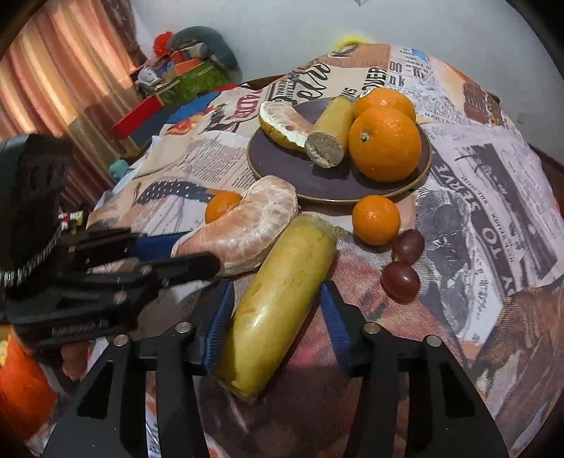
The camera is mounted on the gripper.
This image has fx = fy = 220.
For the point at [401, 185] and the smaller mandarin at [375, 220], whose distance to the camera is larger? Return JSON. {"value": "point at [401, 185]"}
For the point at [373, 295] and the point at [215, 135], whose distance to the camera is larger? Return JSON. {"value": "point at [215, 135]"}
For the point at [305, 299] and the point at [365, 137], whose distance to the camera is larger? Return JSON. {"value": "point at [365, 137]"}
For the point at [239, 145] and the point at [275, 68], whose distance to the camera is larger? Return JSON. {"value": "point at [275, 68]"}
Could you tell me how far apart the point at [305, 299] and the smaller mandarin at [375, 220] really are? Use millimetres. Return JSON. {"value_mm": 65}
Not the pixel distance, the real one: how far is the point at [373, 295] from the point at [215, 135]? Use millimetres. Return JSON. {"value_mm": 275}
